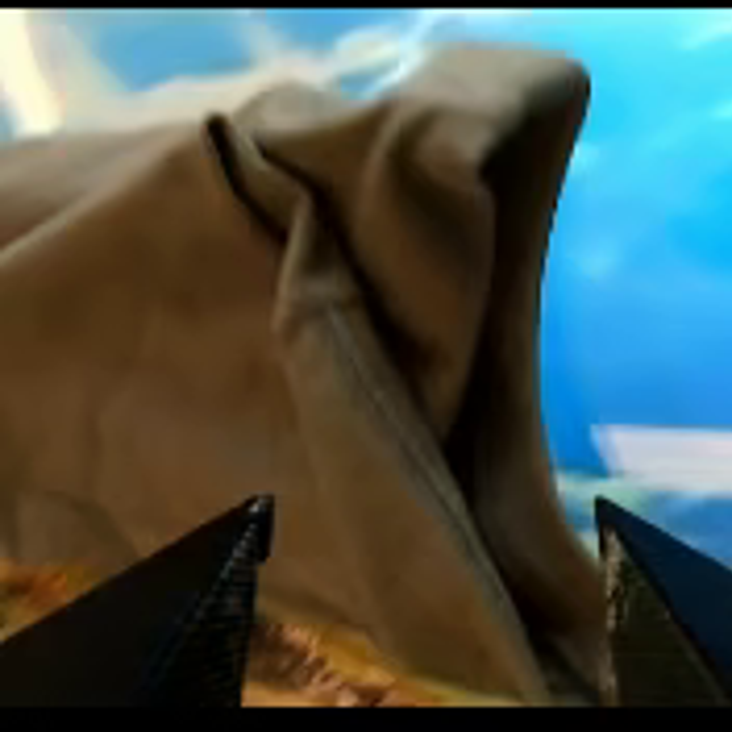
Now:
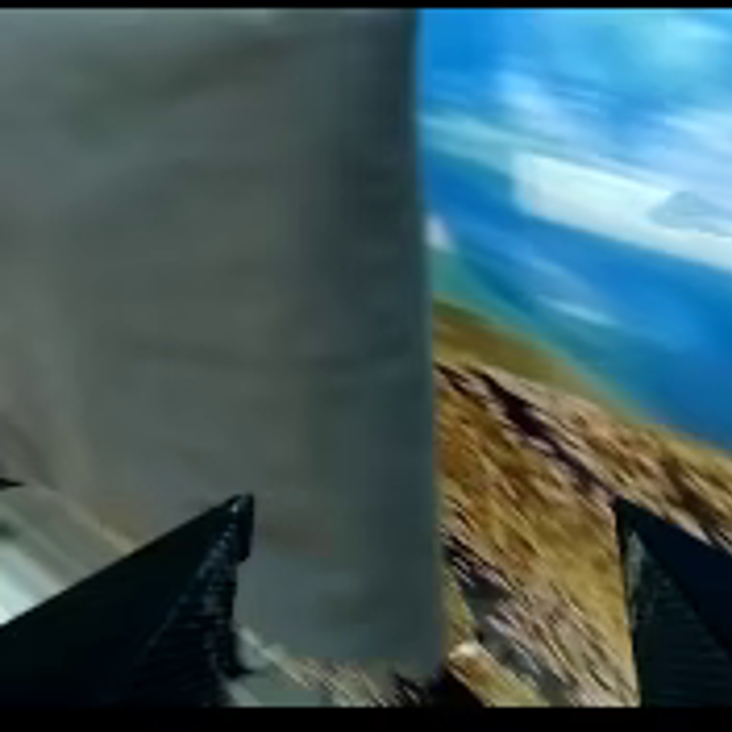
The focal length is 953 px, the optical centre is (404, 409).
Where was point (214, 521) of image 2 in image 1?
on the gripper
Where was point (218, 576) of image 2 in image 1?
on the gripper
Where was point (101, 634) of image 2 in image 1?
on the gripper
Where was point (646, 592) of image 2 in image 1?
on the gripper
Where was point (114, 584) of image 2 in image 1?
on the gripper
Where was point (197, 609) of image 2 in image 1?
on the gripper
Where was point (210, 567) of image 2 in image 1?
on the gripper
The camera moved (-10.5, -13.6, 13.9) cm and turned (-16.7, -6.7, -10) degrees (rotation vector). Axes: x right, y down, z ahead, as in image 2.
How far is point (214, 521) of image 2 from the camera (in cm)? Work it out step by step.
Same point in image 1: it moves with the camera, so can't triangulate
Estimated depth ~ 15.2 cm
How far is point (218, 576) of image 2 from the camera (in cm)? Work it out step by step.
Same point in image 1: it moves with the camera, so can't triangulate
Estimated depth ~ 14.8 cm
